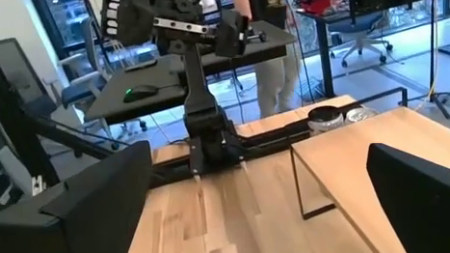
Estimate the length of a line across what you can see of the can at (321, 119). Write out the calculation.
True size: about 5.6 cm
Opposite edges: (308, 124), (341, 113)
Size in pixels = sqrt((341 - 308)^2 + (124 - 113)^2) = 35 px
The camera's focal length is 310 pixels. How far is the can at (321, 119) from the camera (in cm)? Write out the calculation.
Distance = focal length * true size / size in pixels = 310 * 5.6 / 35 = 49.6 cm
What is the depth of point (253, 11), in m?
1.31
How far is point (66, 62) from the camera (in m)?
3.30
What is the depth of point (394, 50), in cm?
341.9
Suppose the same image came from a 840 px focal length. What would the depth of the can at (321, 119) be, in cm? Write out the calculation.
Distance = focal length * true size / size in pixels = 840 * 5.6 / 35 = 134.4 cm
